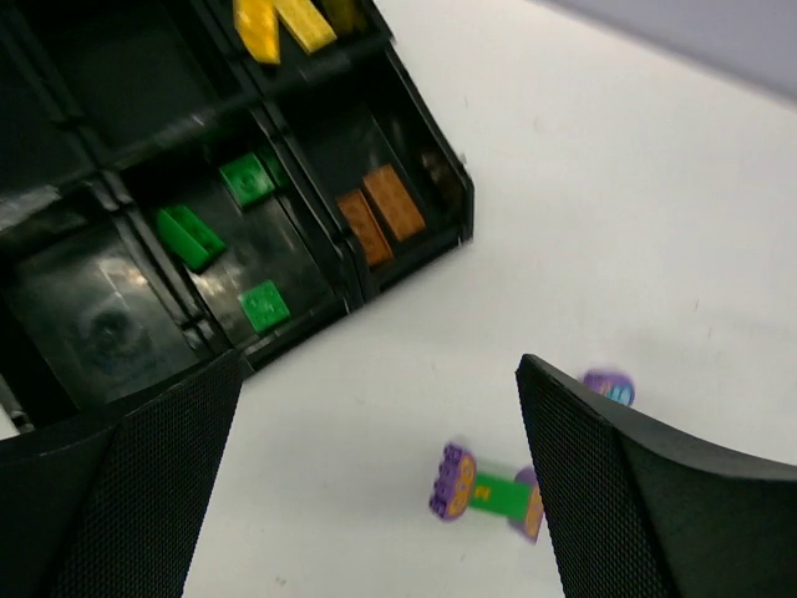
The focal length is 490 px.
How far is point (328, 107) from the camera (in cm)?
43.7
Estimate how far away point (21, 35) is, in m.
0.317
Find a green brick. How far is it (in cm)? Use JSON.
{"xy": [264, 305], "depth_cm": 39.9}
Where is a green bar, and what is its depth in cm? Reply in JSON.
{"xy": [496, 495], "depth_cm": 43.3}
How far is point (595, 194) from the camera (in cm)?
53.1
